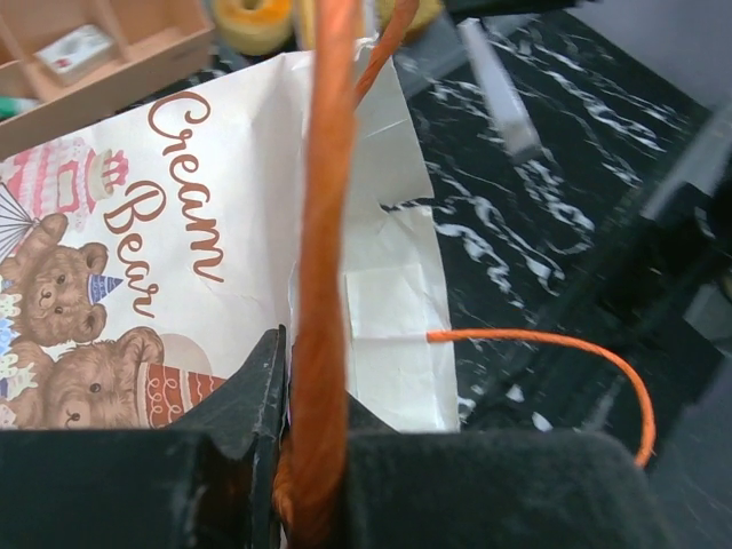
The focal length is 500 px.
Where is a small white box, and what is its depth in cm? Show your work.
Position in the image: (81, 50)
Edge pixels: (66, 36), (88, 72)
Size in pixels = √((88 − 66)² + (72 − 36)²) = 42 px
Actual size ≈ 3.5 cm
Depth = focal length × actual size / size in pixels = 500 × 3.5 / 42 = 41.7 cm
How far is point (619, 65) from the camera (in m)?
0.580
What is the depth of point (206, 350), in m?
0.176
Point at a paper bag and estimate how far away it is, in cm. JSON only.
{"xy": [85, 292], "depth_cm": 19.3}
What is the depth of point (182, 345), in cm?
17.7
